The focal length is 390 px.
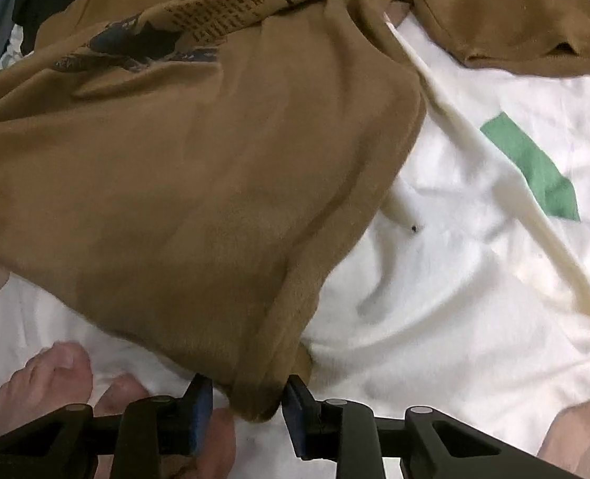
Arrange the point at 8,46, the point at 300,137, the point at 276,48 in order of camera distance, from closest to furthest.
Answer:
the point at 300,137 < the point at 276,48 < the point at 8,46

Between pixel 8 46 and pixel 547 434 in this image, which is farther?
pixel 8 46

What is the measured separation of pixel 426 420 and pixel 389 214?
10.4 cm

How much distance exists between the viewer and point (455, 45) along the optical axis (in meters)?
0.23

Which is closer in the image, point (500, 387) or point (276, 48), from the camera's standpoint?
point (500, 387)

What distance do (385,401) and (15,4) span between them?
2.462 feet

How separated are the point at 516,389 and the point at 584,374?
36mm

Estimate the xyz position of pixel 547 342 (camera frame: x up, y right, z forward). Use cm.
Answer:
(-4.0, 11.1, 13.8)

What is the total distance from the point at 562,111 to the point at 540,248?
4.23 inches

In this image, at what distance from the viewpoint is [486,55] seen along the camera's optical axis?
0.733 ft

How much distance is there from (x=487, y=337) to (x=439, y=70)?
0.574 feet

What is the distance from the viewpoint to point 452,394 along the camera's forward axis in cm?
14.3

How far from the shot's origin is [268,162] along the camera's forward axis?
196mm

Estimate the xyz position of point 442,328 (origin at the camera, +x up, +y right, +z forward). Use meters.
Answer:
(-0.035, 0.062, 0.150)

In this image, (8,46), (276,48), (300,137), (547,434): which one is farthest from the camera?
(8,46)

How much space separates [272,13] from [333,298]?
231mm

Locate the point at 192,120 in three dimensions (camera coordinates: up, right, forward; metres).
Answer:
(0.072, -0.059, 0.219)

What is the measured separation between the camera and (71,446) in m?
0.06

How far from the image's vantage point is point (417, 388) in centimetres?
14.8

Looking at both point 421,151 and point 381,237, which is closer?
point 381,237

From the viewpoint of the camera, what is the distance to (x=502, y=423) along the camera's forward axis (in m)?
0.13

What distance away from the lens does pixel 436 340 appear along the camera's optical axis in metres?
0.15

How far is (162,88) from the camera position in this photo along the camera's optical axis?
23.9cm
